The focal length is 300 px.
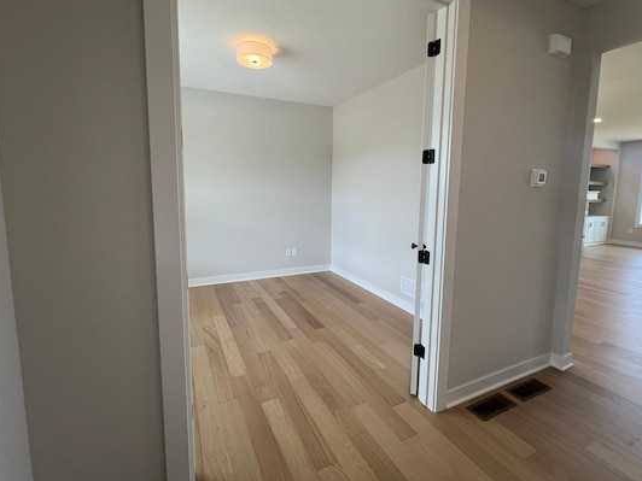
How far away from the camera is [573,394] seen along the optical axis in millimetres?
2022

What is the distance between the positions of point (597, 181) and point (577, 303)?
6485mm

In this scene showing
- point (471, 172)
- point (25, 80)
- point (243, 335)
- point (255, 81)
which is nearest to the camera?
point (25, 80)

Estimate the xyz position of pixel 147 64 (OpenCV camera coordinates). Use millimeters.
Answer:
(-576, -591, 968)

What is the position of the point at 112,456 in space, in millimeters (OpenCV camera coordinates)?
(-769, 793, 1173)

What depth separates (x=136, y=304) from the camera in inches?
43.5

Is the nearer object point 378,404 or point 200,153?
point 378,404

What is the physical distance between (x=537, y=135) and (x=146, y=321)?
2.40 meters

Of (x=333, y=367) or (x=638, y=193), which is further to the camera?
(x=638, y=193)

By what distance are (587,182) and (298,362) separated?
245 centimetres

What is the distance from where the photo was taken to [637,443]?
164cm

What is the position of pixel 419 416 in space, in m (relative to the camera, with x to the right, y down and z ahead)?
(0.59, 1.03, 1.84)

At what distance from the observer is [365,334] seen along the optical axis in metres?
2.80

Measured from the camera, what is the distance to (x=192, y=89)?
3656mm

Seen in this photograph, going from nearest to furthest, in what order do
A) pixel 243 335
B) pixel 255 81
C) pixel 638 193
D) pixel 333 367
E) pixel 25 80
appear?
pixel 25 80 → pixel 333 367 → pixel 243 335 → pixel 255 81 → pixel 638 193

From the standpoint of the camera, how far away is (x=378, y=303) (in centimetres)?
355

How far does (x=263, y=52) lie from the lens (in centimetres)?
239

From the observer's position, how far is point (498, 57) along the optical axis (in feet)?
5.41

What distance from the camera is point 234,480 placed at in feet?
4.78

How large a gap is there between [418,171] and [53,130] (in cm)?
280

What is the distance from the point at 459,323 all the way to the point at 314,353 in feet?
3.80

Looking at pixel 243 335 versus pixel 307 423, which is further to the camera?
pixel 243 335

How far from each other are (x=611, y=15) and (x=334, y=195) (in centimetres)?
333
